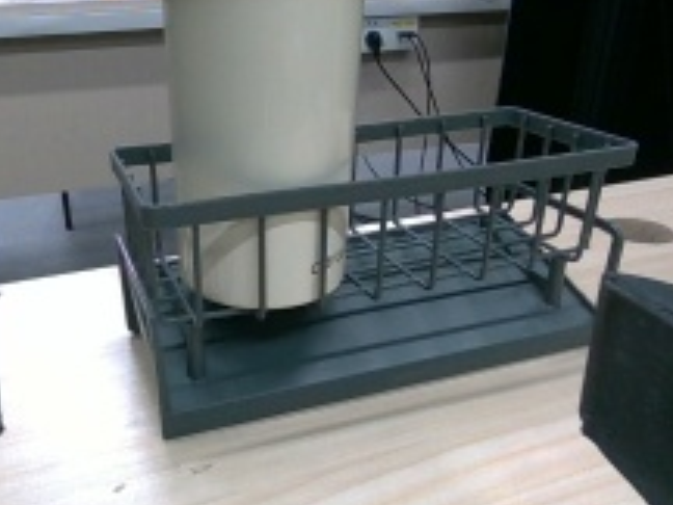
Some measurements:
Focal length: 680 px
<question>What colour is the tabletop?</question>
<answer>Light wood, pale beige</answer>
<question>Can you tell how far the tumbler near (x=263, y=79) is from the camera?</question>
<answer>roughly 25 centimeters</answer>
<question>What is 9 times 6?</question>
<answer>54</answer>
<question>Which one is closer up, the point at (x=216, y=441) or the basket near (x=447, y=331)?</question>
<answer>the point at (x=216, y=441)</answer>
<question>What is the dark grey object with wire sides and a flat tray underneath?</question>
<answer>A wire basket or drying rack</answer>
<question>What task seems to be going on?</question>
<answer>Putting a cup in a rack, or taking it out</answer>
